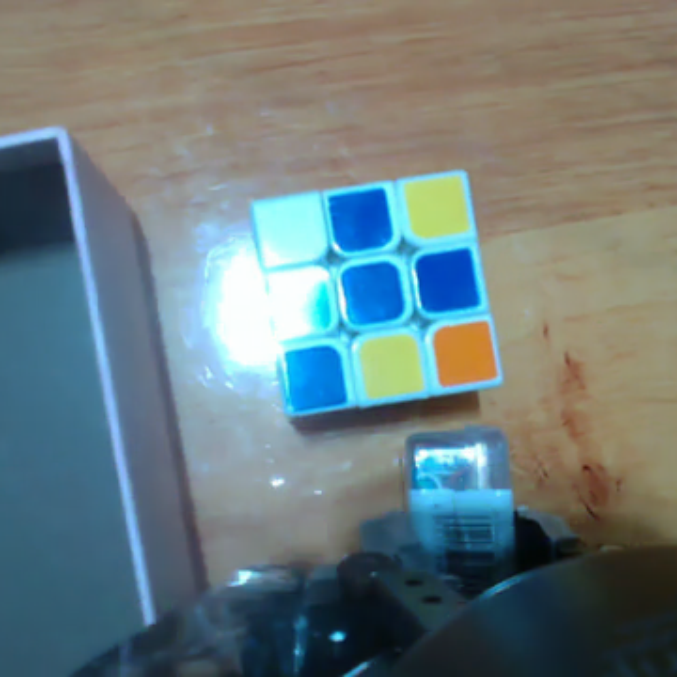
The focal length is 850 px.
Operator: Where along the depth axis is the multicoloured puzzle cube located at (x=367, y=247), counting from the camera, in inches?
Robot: 8.3in
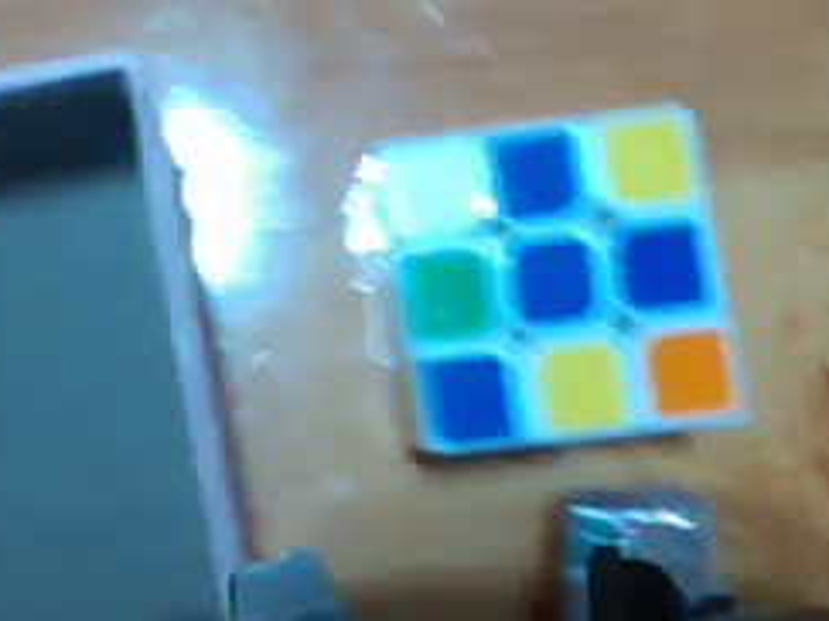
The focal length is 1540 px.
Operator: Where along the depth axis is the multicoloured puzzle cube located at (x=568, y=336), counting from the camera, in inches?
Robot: 10.5in
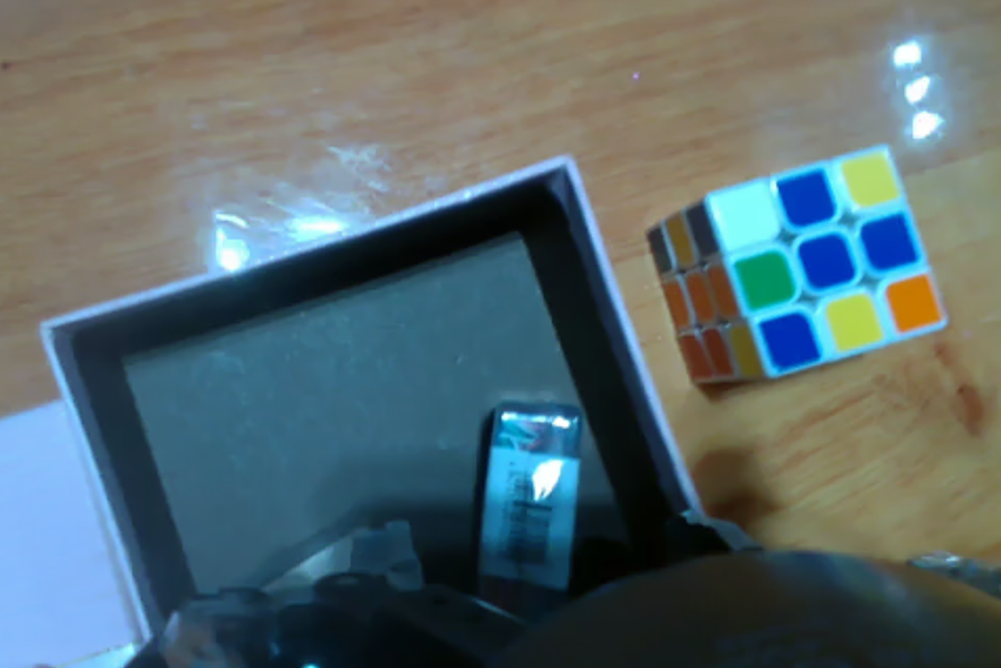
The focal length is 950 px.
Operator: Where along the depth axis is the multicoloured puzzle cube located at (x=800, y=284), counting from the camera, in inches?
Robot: 9.3in
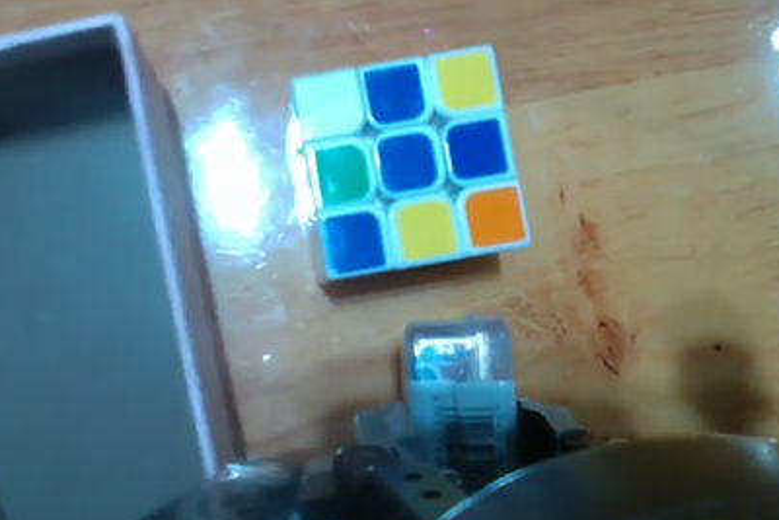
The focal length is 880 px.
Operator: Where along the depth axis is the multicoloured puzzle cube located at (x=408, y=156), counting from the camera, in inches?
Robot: 9.1in
